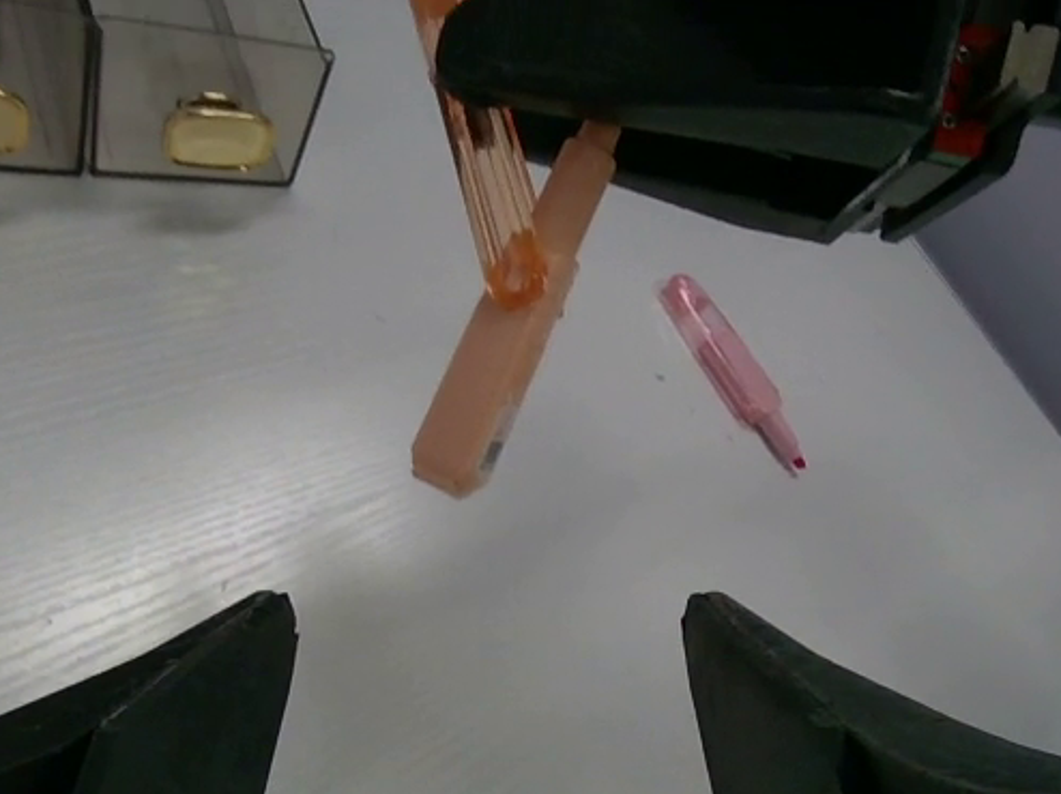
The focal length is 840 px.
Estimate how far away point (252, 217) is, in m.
0.333
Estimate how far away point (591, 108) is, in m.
0.140
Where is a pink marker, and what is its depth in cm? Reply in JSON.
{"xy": [716, 344], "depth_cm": 41.4}
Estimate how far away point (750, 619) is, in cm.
12.4
